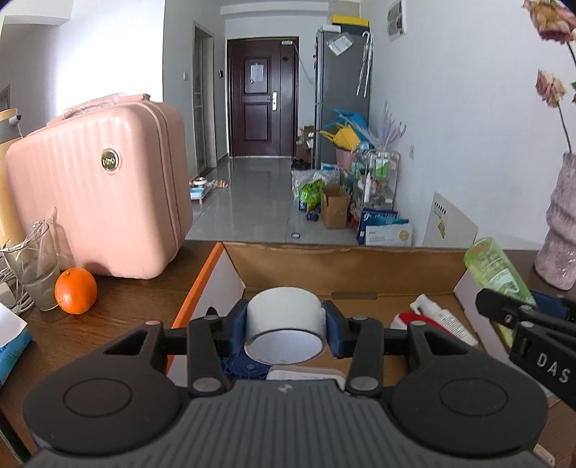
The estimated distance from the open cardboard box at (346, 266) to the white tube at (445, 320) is 13.2 centimeters.
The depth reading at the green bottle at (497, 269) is 14.2 centimeters.
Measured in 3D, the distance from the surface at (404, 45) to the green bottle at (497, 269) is 197.6 centimeters.
